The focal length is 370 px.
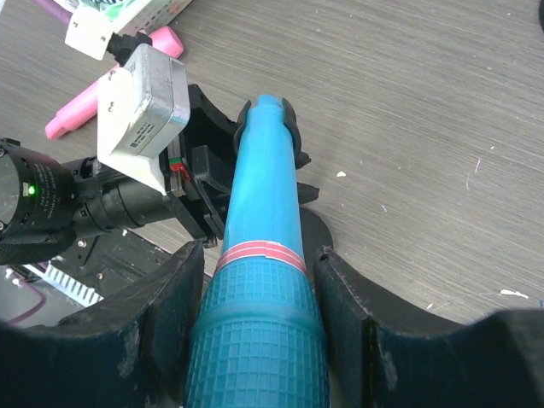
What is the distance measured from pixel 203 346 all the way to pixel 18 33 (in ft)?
2.168

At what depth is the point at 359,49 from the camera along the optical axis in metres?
0.453

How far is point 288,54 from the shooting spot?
1.544 ft

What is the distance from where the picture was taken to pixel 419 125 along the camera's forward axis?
43.6cm

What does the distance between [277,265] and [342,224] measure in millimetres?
341

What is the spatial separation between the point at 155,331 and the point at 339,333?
48 millimetres

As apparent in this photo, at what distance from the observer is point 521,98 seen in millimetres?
415

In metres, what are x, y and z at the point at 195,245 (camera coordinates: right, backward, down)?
(-0.029, -0.143, 0.016)

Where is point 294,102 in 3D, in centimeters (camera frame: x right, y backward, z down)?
(2.8, -46.8, -12.7)

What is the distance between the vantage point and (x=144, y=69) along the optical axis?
168mm

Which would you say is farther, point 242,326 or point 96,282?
point 96,282

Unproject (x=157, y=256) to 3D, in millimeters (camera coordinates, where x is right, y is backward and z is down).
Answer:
(-155, -497, 71)

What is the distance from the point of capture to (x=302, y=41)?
0.467 metres

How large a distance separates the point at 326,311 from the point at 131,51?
0.153 meters

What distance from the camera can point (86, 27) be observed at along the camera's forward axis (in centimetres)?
17.6

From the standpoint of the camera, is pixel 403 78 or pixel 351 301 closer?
pixel 351 301

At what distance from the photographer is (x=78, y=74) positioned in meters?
0.533

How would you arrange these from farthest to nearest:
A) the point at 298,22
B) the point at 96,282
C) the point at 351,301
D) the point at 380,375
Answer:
1. the point at 96,282
2. the point at 298,22
3. the point at 351,301
4. the point at 380,375

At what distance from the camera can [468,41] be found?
0.428m

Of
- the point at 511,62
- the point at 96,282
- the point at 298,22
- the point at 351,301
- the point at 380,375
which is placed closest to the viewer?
the point at 380,375

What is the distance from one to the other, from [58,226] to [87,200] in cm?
2.8

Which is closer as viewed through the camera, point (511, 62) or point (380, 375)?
point (380, 375)
